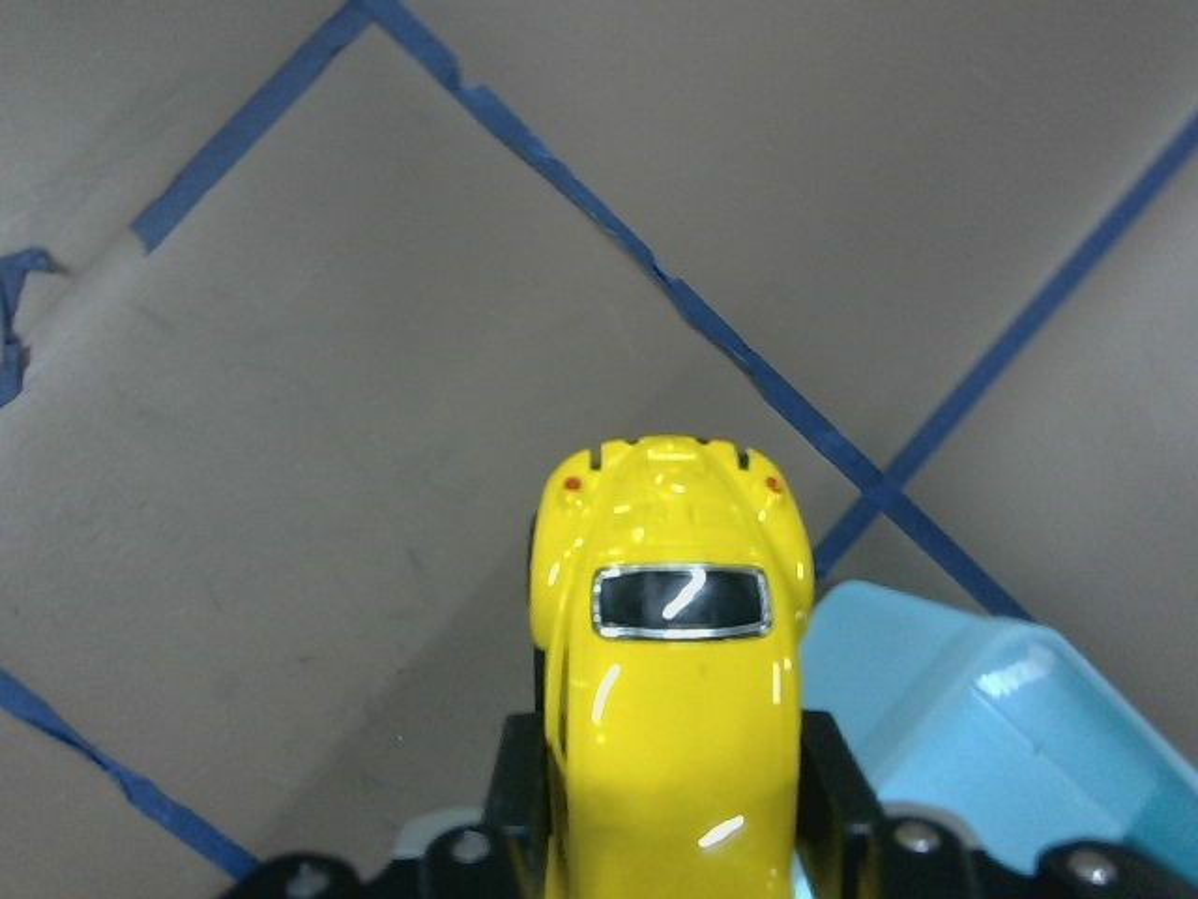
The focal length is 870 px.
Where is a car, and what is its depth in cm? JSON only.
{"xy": [671, 579], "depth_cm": 13.7}
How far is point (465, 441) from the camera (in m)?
0.285
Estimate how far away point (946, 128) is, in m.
0.298
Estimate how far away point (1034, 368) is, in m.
0.310
